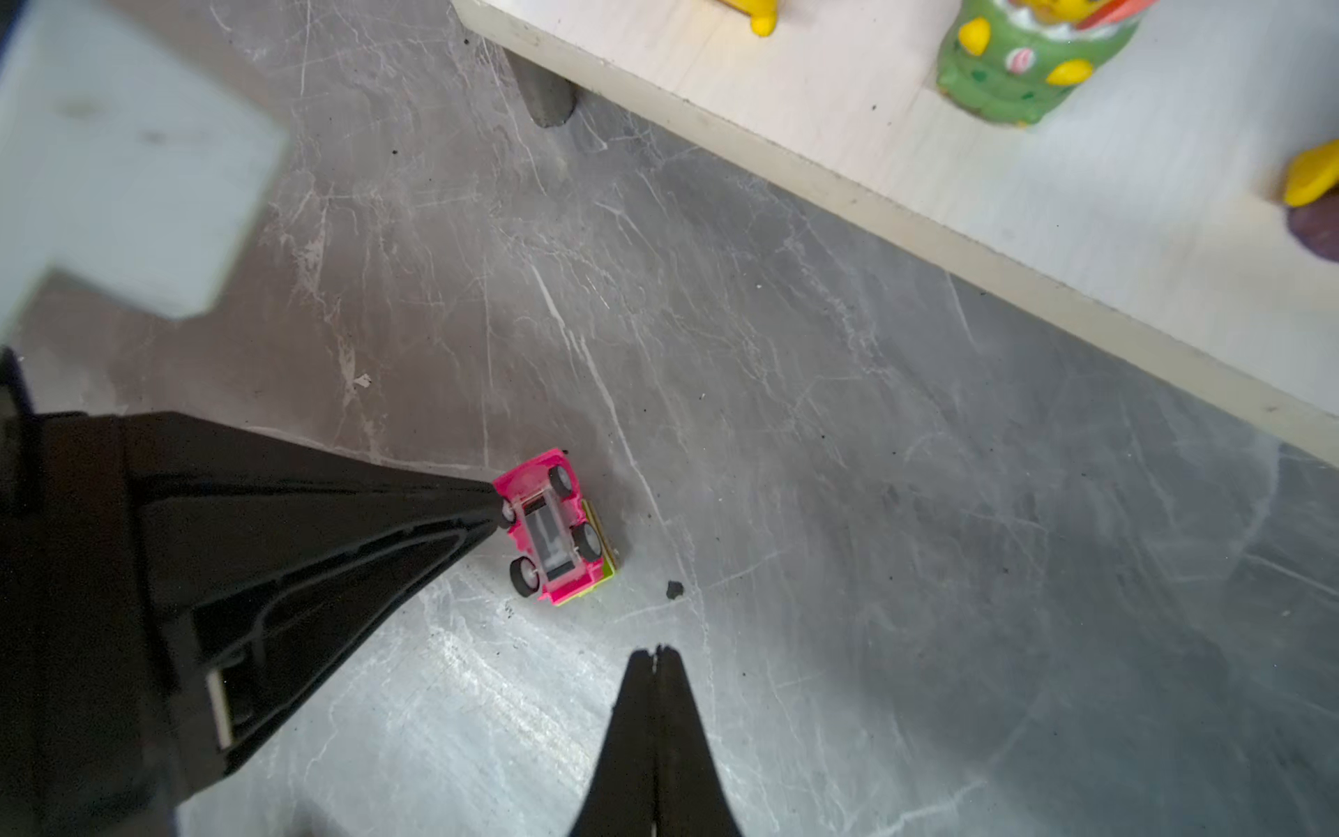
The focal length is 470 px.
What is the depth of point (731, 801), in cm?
17.0
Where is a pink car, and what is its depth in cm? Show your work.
Location: (560, 568)
Endpoints: (517, 467), (575, 596)
Span in pixels = √((575 - 517)² + (596 - 467)²) = 141 px
Physical span ≈ 4.7 cm
Distance from the camera = focal length × physical span / span in pixels = 470 × 4.7 / 141 = 15.7 cm
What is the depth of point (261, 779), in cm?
18.6
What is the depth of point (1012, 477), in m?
0.184
